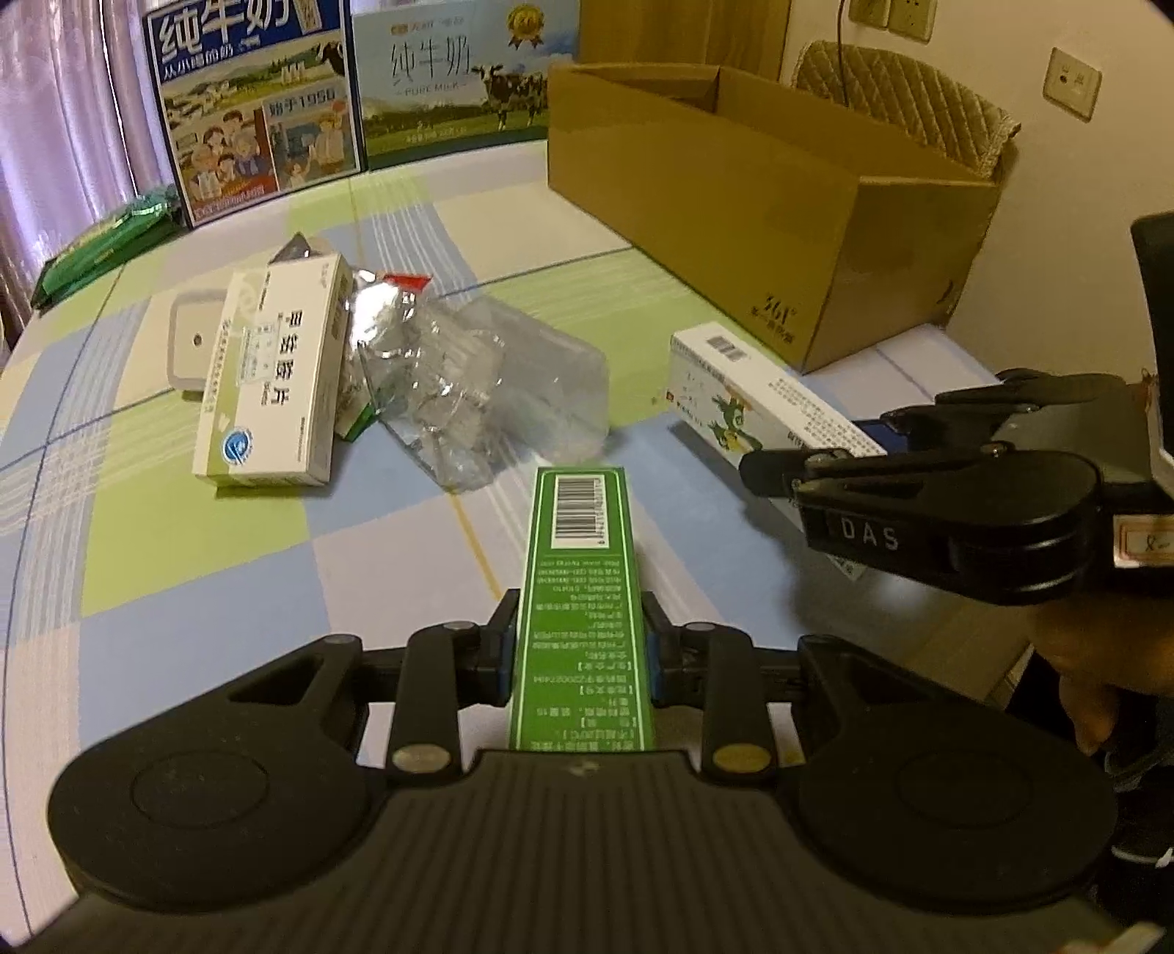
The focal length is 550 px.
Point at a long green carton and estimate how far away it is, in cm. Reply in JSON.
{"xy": [583, 608], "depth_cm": 12.8}
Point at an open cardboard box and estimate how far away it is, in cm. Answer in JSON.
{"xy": [778, 220], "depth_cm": 27.7}
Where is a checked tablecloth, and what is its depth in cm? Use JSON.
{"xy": [147, 588], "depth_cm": 20.4}
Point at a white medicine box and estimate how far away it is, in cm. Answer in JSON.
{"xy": [275, 381], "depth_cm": 23.8}
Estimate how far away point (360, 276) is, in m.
0.281
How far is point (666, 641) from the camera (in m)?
0.108
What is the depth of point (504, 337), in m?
0.236
